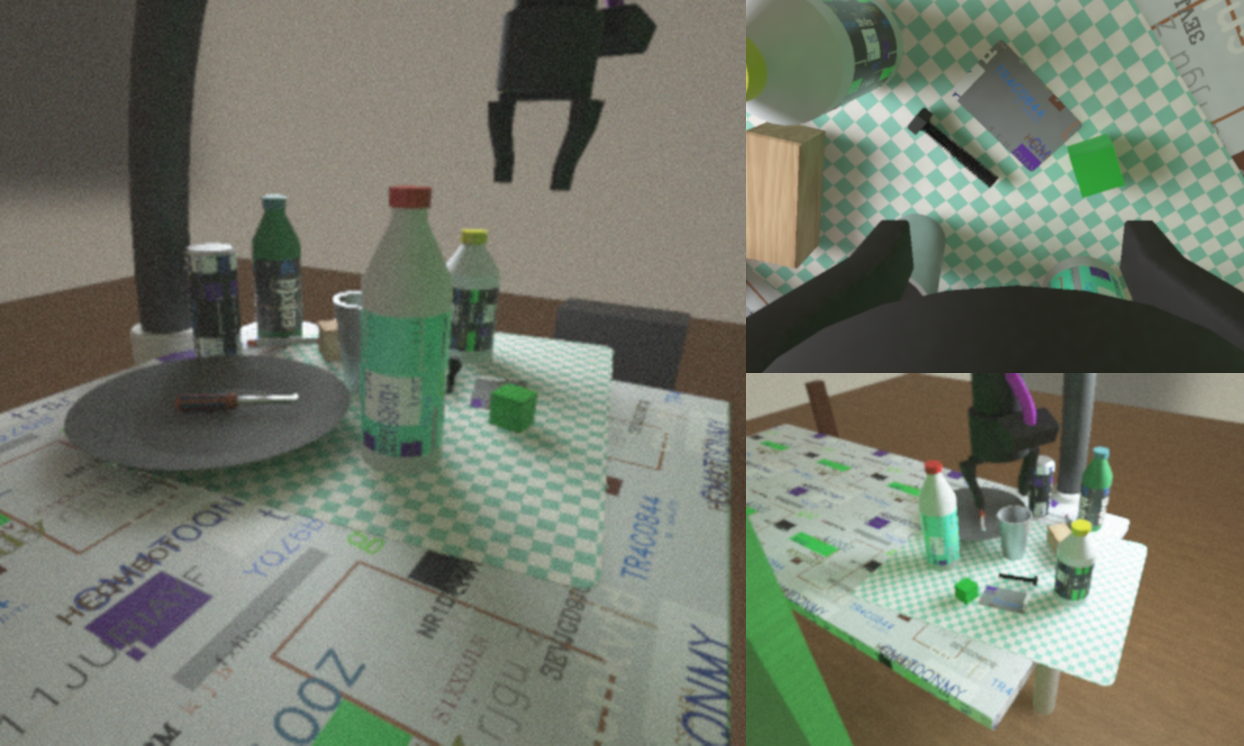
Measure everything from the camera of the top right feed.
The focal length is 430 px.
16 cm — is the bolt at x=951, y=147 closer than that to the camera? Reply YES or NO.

NO

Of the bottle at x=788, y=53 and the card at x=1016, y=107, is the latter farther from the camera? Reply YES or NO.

YES

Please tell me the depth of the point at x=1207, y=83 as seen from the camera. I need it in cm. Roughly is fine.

Depth: 30 cm.

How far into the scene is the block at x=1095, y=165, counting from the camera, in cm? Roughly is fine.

The block at x=1095, y=165 sits about 30 cm away.

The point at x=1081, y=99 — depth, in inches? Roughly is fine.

Approximately 12 in.

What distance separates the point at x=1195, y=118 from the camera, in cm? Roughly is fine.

About 31 cm from the camera.

